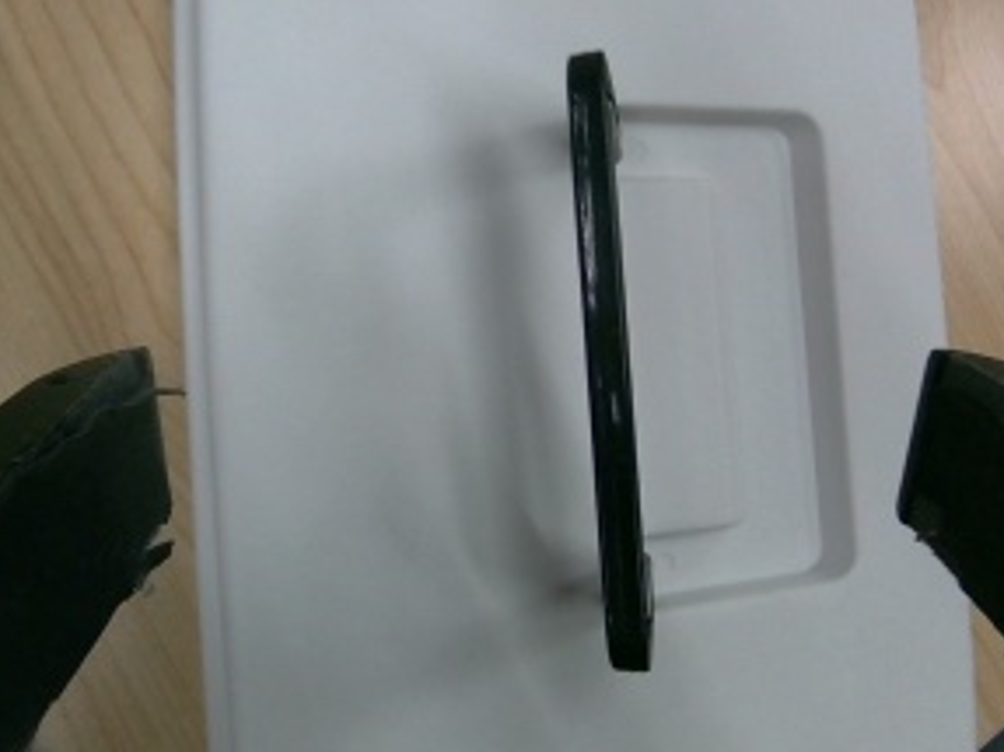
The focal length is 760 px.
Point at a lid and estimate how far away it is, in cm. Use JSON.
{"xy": [379, 264], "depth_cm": 15.4}
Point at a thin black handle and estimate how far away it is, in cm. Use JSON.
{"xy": [613, 348], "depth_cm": 12.1}
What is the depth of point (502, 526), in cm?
15.7
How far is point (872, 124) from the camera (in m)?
0.18
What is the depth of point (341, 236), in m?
0.15
